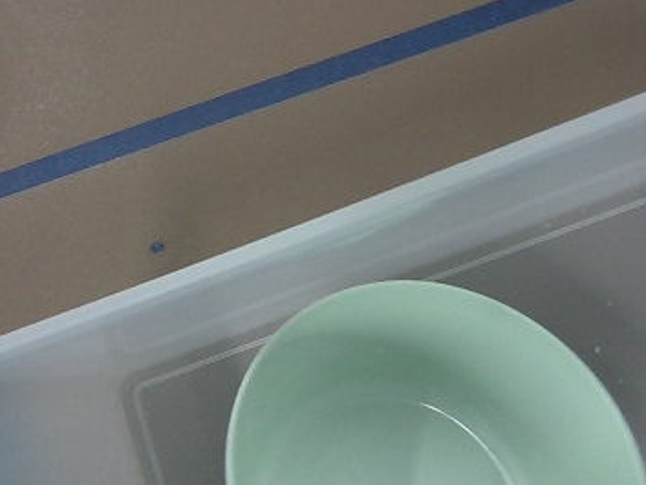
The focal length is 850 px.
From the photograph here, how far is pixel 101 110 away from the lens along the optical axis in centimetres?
33.0

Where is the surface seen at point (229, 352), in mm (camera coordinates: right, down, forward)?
(-34, 39, 309)

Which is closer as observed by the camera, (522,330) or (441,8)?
(522,330)

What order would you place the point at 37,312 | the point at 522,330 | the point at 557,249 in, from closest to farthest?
1. the point at 522,330
2. the point at 557,249
3. the point at 37,312

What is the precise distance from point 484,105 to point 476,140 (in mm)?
13

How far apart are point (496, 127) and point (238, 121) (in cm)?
9.6

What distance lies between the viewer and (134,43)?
33.1cm

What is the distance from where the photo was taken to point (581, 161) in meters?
0.245

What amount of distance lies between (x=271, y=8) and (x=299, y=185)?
0.070m

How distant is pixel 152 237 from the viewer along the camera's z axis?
32.1 cm

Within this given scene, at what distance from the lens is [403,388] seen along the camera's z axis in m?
0.292

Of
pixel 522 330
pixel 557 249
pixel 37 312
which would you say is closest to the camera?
pixel 522 330

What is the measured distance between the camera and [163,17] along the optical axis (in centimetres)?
33.0

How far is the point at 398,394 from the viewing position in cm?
29.4

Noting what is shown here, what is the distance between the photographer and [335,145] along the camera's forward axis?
0.312 m

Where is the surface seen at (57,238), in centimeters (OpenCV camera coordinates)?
(-10.2, -0.2, 32.8)

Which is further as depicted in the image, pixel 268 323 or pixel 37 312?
pixel 37 312

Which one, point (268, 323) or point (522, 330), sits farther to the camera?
point (268, 323)

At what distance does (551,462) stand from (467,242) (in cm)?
7.5

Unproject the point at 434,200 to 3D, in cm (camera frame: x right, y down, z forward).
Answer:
(2.8, -1.0, 21.0)

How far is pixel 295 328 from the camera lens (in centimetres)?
25.5

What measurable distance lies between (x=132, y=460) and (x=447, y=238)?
138mm

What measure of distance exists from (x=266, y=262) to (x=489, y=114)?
12.4 centimetres
